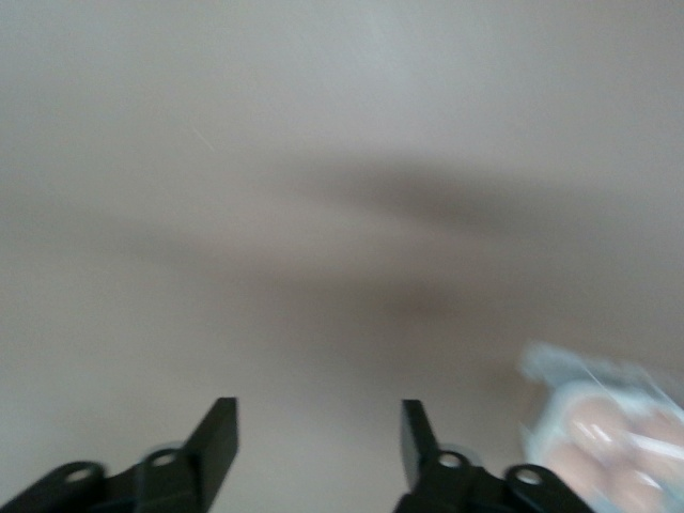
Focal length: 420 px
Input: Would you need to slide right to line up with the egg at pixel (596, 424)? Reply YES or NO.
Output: YES
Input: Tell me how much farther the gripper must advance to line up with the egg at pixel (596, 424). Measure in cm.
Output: About 13.8 cm
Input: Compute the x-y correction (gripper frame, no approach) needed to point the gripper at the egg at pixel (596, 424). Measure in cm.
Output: 19.9 cm to the right, 7.3 cm down
